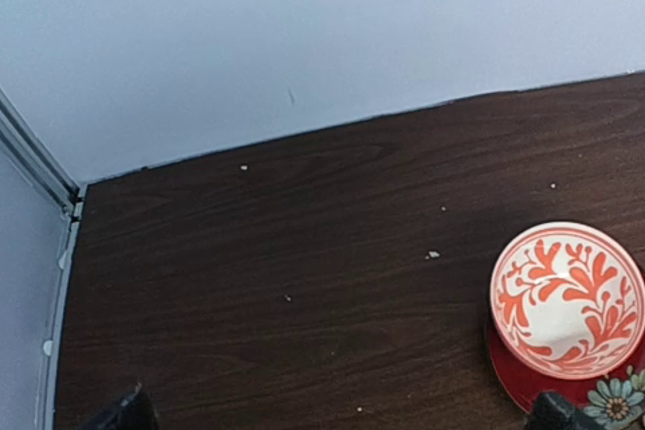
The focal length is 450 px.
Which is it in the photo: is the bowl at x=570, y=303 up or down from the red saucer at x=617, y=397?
up
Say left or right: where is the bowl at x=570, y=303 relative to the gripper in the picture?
right
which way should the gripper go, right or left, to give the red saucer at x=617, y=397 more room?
left
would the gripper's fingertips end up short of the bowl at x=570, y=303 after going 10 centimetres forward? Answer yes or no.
yes
